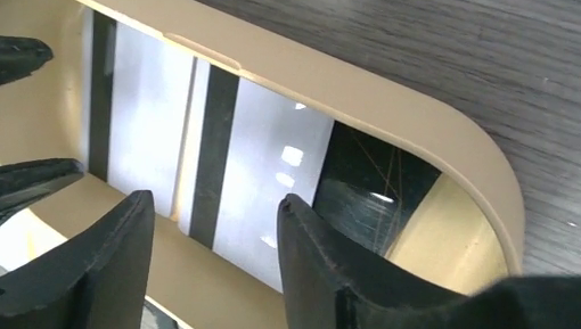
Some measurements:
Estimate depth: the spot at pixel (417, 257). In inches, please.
6.3 inches
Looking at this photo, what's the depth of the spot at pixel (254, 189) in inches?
7.1 inches
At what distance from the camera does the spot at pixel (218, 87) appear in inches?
6.7 inches
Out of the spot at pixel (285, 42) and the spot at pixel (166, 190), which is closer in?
the spot at pixel (285, 42)
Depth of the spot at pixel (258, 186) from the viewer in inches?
7.0 inches
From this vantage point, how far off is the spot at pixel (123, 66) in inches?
7.3 inches
